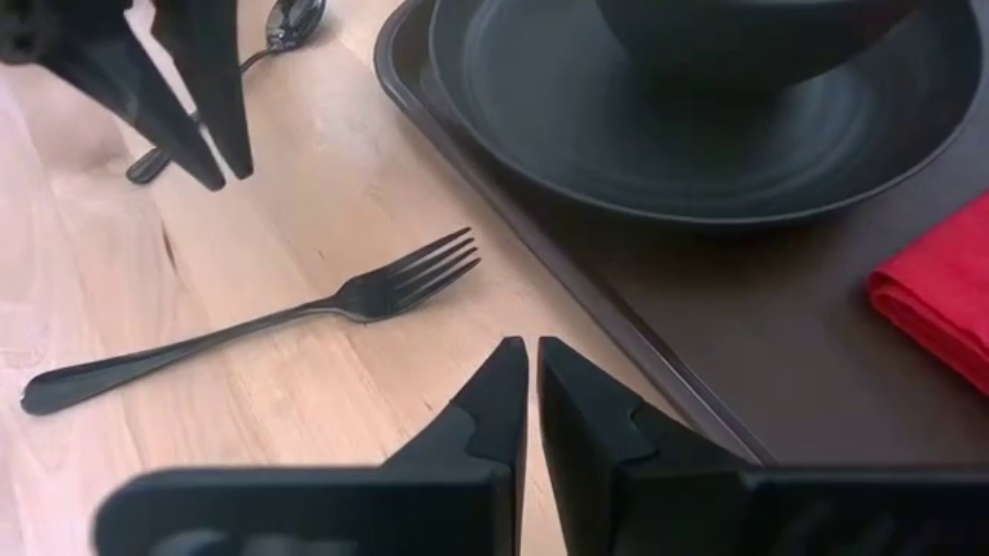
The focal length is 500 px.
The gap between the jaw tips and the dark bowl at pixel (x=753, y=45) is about 6.1 inches.
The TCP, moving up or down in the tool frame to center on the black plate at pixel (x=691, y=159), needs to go 1.0 inches up.
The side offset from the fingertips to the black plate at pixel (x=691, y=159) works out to 3.2 inches to the right.
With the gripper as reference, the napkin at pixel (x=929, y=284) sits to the right.
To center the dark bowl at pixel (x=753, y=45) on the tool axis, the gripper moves 3.4 inches to the right and 2.8 inches up.
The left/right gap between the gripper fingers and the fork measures 2.5 inches to the left.
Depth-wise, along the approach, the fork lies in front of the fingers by 4.4 inches.
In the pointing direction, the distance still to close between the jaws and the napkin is 2.9 inches.
